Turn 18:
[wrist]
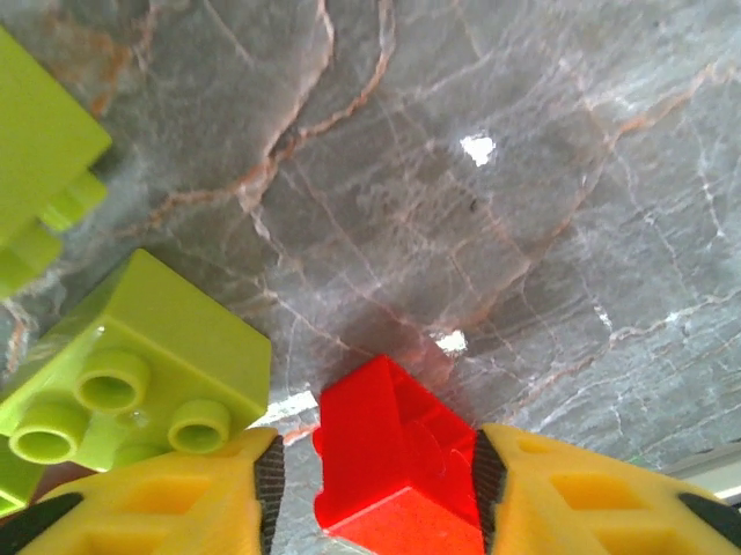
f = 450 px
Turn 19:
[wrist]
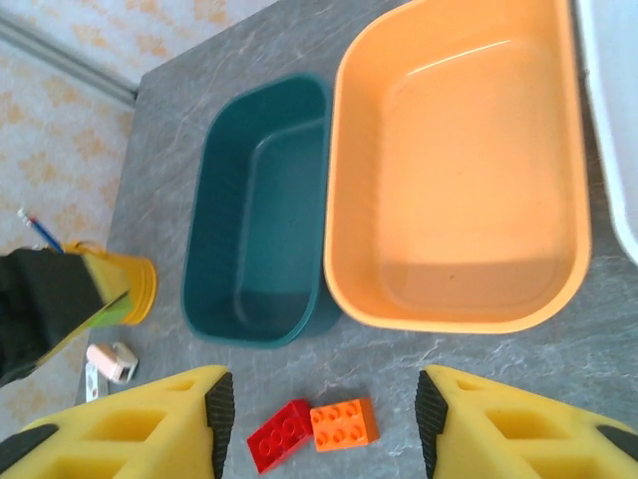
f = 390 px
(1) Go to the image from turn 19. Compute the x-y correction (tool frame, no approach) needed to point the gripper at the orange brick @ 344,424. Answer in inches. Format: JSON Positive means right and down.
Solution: {"right_in": 0.6, "down_in": 7.4}
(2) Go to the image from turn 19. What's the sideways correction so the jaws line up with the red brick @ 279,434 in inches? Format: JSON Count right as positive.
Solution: {"right_in": -1.5}
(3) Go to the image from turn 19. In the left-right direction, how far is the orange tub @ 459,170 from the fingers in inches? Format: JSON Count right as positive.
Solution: {"right_in": 4.2}
